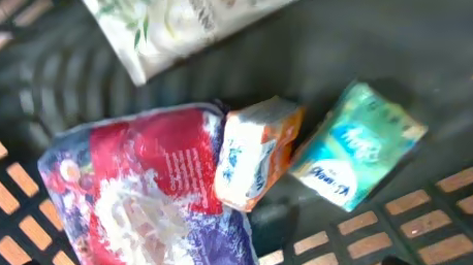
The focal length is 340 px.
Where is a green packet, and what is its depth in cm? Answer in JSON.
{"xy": [354, 148], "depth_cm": 21.0}
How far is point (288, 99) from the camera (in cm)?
23.1
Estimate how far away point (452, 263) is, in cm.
17.6
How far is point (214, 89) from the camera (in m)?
0.233
